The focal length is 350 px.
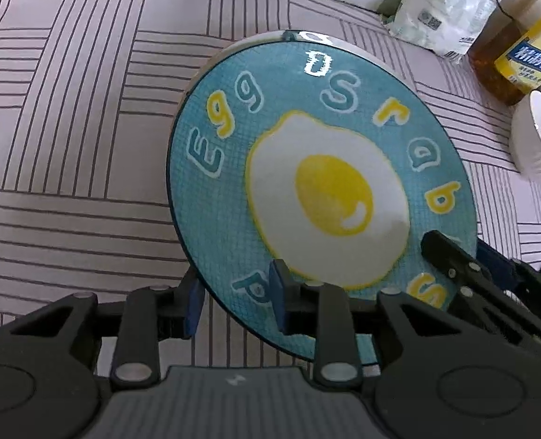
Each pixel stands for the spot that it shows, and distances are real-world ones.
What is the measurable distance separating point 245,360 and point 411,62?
0.311 m

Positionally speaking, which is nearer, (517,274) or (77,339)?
(77,339)

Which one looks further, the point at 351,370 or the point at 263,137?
the point at 263,137

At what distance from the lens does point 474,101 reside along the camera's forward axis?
1.093 feet

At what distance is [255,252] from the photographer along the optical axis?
0.171 meters

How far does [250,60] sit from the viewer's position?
18.6cm

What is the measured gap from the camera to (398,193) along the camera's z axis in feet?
0.721

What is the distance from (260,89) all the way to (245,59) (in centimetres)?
2.0

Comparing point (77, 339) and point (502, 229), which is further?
point (502, 229)

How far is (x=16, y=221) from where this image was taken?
6.72 inches

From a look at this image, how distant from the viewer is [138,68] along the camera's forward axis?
21.9 cm

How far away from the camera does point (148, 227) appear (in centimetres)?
19.7

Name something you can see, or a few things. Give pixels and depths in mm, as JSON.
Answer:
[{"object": "striped mat", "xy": [42, 134], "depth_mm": 187}, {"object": "blue plate", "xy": [324, 162], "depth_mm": 210}]

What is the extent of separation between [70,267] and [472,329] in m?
0.193

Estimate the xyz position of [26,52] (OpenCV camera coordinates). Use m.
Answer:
(-0.179, -0.121, 0.191)

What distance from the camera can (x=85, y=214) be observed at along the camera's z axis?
18.7cm

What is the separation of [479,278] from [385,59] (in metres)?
0.240

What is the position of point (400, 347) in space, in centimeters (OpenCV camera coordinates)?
(3.0, 3.0, 7.4)
